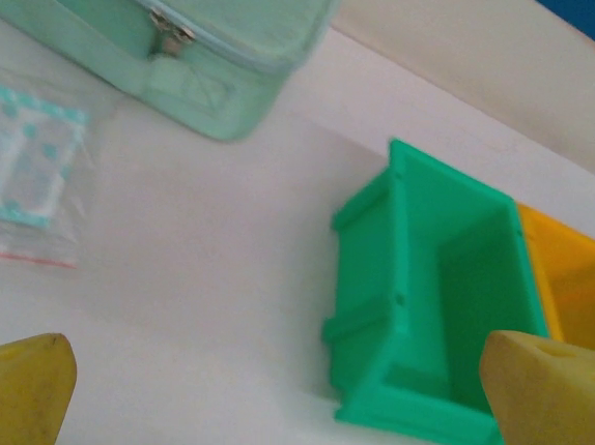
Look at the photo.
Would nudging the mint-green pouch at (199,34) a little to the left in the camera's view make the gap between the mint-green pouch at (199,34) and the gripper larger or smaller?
larger
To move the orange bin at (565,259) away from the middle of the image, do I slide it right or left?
right
